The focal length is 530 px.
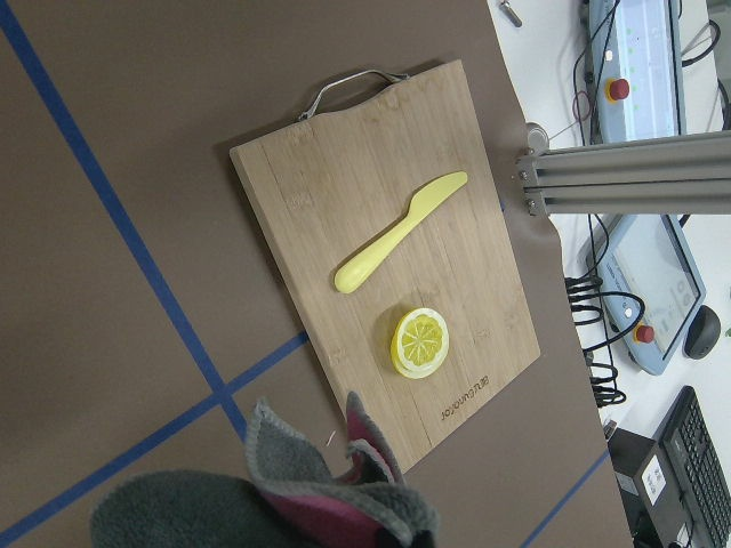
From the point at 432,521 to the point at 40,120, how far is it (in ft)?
1.043

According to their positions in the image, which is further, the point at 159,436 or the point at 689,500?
the point at 689,500

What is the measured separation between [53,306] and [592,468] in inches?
25.91

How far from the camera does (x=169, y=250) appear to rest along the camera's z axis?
0.370 metres

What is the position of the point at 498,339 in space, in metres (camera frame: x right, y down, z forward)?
(0.137, 0.065, 0.549)

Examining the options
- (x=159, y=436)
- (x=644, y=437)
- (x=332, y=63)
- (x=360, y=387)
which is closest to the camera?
(x=159, y=436)

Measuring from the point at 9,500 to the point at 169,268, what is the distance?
0.174 meters

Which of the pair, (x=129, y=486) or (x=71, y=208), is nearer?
(x=129, y=486)

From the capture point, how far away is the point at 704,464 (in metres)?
1.068

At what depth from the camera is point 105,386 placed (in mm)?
356

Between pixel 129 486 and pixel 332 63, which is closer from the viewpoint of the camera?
pixel 129 486

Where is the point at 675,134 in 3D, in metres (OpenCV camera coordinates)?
(0.513, -0.237, 0.878)

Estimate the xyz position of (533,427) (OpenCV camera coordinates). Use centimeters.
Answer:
(19.6, 17.6, 62.1)

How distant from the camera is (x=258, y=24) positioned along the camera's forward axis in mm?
389

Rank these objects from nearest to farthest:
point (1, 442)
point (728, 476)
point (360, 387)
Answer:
point (1, 442) → point (360, 387) → point (728, 476)

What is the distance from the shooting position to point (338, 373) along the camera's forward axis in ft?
1.448

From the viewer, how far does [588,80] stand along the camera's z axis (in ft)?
2.505

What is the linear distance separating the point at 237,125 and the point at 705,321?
998 millimetres

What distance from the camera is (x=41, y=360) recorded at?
1.091 feet

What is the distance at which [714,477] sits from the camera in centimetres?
109.9

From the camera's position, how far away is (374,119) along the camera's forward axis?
0.435 metres

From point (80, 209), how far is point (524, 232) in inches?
16.71

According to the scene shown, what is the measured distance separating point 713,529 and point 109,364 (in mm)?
1244
